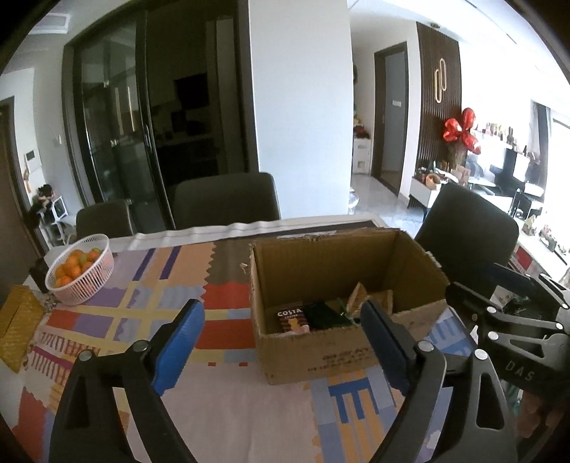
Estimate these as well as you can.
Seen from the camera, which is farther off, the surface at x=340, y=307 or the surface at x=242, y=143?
The surface at x=242, y=143, I'd say.
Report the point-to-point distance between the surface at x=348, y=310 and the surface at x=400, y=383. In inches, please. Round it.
approx 11 in
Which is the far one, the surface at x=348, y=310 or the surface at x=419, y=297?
The surface at x=348, y=310, I'd say.
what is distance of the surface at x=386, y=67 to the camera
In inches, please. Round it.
It's 87 in away.
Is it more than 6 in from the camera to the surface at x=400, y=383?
No
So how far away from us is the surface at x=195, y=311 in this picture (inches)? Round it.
Roughly 4 in.
